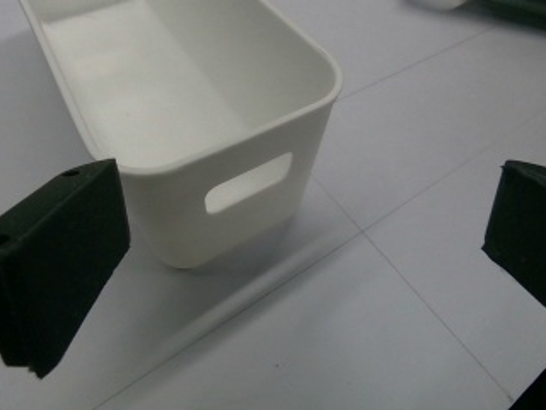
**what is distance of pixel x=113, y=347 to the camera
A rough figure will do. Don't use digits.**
seven inches

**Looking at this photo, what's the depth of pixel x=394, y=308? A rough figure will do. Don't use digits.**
eight inches

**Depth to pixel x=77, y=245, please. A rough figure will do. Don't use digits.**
three inches

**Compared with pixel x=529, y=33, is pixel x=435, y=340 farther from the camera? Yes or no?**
no

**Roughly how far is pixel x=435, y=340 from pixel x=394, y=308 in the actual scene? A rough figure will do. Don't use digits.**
one inch

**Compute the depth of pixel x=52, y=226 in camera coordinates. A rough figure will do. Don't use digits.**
three inches

